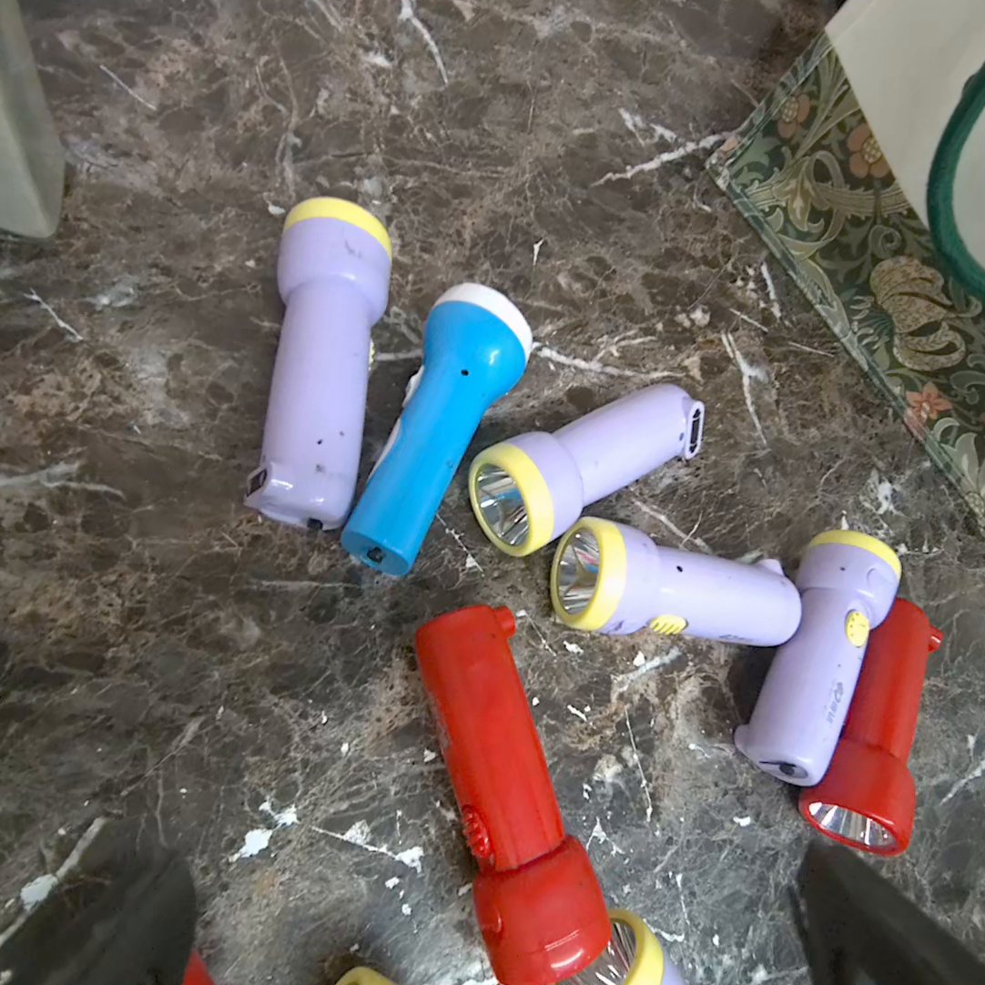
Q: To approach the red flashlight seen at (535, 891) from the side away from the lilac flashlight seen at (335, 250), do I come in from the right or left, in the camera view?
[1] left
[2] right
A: 2
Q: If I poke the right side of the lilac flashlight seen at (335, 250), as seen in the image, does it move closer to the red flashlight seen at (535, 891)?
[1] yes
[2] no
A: 2
